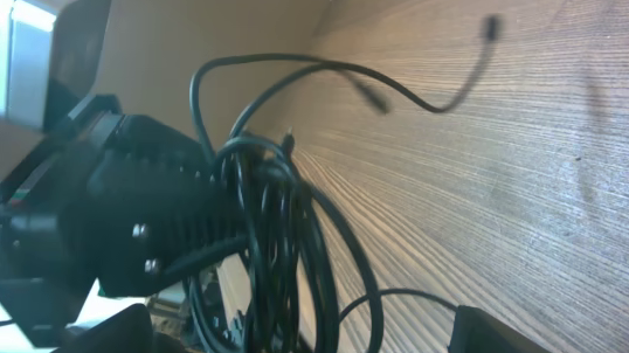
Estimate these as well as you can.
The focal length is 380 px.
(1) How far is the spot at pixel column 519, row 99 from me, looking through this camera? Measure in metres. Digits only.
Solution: 0.282
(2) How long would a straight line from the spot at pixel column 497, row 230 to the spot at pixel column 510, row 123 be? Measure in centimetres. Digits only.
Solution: 8.4
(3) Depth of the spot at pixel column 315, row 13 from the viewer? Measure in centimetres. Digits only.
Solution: 82.7
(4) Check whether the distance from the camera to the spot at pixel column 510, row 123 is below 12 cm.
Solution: No
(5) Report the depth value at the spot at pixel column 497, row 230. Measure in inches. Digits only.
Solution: 9.9
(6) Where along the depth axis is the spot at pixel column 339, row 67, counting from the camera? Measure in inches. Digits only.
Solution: 24.4
